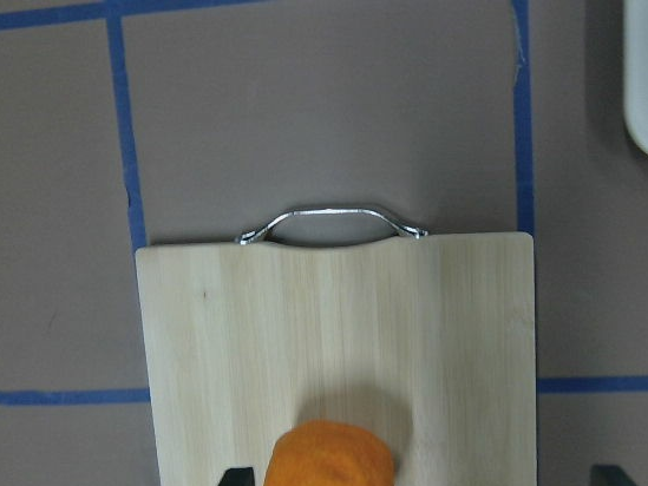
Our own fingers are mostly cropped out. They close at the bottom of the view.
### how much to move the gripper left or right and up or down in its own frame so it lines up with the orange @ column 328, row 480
3.6 centimetres to the left; 5.5 centimetres down

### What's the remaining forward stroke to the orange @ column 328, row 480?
11.4 centimetres

